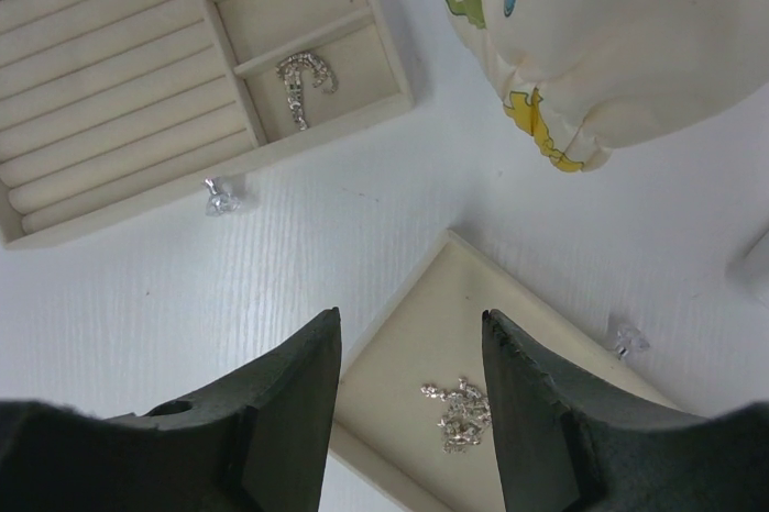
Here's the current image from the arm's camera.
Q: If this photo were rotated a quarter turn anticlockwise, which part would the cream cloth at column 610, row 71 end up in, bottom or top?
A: Top
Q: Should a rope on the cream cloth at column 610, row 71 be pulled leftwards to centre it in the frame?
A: Yes
